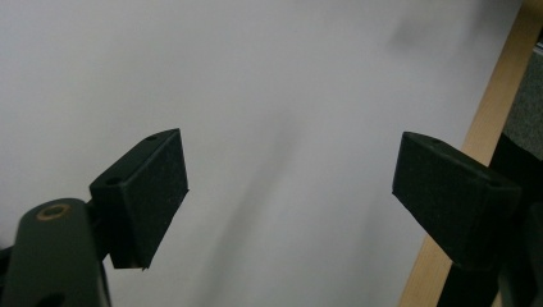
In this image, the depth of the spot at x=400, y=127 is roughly 18.8 centimetres.
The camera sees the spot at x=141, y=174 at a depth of 7.5 centimetres.
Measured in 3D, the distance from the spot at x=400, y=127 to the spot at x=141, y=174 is 16.8 centimetres.
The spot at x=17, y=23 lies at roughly 19.2 centimetres from the camera.
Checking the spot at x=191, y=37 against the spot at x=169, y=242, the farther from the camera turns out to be the spot at x=191, y=37.
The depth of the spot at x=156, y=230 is 8.2 centimetres.
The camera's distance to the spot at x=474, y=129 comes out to 19.2 centimetres.
